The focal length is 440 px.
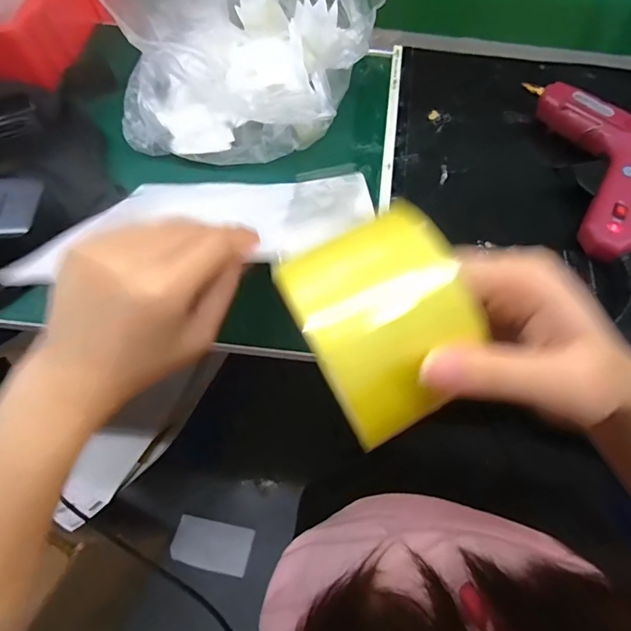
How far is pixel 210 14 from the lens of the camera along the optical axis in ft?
1.288

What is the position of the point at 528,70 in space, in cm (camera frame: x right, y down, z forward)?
(23.2, -26.7, 45.3)

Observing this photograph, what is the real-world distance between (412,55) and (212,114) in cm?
23.3

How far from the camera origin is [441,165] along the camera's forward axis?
1.325ft

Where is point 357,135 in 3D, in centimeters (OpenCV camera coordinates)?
(4.3, -17.8, 42.8)

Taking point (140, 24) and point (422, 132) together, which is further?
point (422, 132)

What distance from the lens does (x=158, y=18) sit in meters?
0.368

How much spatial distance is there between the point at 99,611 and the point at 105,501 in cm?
37.9

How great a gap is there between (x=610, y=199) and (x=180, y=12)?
39.8 cm

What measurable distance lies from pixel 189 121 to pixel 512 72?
34.0 centimetres

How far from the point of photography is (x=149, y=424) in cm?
71.1

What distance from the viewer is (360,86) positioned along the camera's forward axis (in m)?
0.455

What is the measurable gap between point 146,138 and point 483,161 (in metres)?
0.306

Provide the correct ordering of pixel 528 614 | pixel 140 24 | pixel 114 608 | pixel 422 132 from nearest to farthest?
1. pixel 528 614
2. pixel 140 24
3. pixel 422 132
4. pixel 114 608

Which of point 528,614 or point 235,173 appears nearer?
point 528,614

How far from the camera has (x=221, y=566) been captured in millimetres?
944

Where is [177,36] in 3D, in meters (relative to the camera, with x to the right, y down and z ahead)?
(-0.113, -0.234, 0.374)

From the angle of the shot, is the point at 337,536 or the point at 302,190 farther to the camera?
the point at 337,536

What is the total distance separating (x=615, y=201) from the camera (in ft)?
1.151

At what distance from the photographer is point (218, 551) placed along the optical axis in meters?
0.957

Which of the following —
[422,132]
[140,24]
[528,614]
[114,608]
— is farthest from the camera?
[114,608]

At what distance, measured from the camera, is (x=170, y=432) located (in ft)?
2.430

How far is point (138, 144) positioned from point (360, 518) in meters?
0.405
